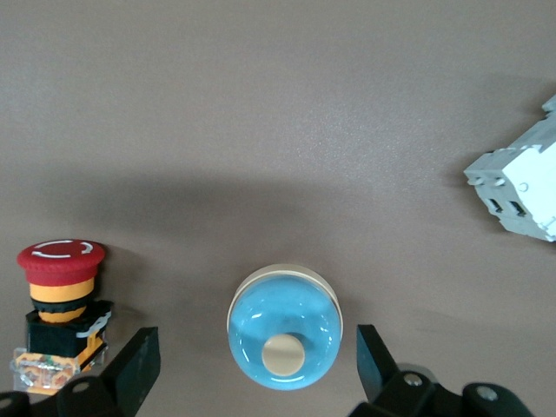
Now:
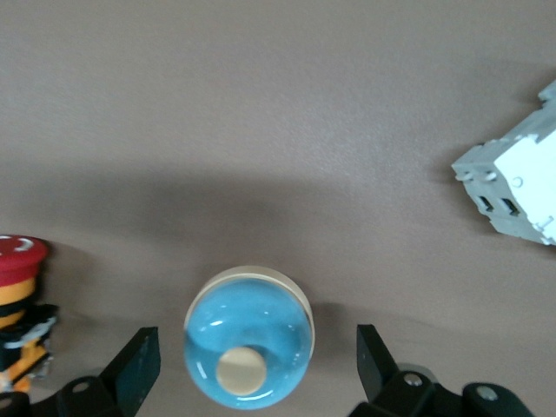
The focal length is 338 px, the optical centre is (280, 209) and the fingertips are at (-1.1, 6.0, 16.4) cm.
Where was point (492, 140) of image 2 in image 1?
[500, 148]
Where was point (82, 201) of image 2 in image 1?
[134, 209]
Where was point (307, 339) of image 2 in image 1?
[337, 328]
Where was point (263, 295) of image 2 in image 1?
[297, 290]
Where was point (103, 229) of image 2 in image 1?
[152, 233]
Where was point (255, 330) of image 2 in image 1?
[293, 320]
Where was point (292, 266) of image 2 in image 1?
[321, 263]
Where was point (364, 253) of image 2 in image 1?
[385, 251]
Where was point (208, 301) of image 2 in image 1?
[249, 296]
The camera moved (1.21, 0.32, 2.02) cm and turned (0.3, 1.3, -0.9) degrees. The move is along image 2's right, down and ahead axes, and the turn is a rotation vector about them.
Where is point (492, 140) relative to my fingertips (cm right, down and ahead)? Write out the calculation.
Same point in image 1: (500, 148)
Lens distortion: small
With the camera's turn undone = (500, 148) rotated by (-0.3, -1.3, 0.9) degrees = (490, 154)
Parallax in y = 154 - 140 = 14 px
Pixels from centre = 154 - 209 = -55 px
Depth = (focal length * move down - pixels from centre * move ahead) / parallax = (338 * 0.32 - (-55) * 2.02) / 14 = (108.16 - (-111.1)) / 14 = 219.26 / 14 = 15.7 cm
Right of the camera ≈ 10.0 cm
Down from the camera ≈ -3.3 cm
From the fingertips = (right, down, depth) - fingertips = (10.0, -3.3, 15.7) - (-1.1, 6.0, 16.4) = (11.1, -9.3, -0.7) cm
Between the fingers? no
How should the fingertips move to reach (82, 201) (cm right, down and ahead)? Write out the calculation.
Same point in image 1: (134, 209)
Lens distortion: small
With the camera's turn undone = (134, 209) rotated by (-0.3, -1.3, 0.9) degrees = (125, 208)
Parallax in x = 125 - 82 = 43 px
Pixels from centre = 125 - 280 = -155 px
Depth = (focal length * move right - pixels from centre * move ahead) / parallax = (338 * 1.21 - (-155) * 2.02) / 43 = (408.98 - (-313.1)) / 43 = 722.08 / 43 = 16.8 cm
Right of the camera = (x - centre x) * depth / focal length = (82 - 280) * 16.8 / 338 = -9.8 cm
Down from the camera = (y - centre y) * depth / focal length = (201 - 209) * 16.8 / 338 = -0.4 cm
From the fingertips = (right, down, depth) - fingertips = (-9.8, -0.4, 16.8) - (-1.1, 6.0, 16.4) = (-8.7, -6.4, 0.4) cm
Between the fingers? no
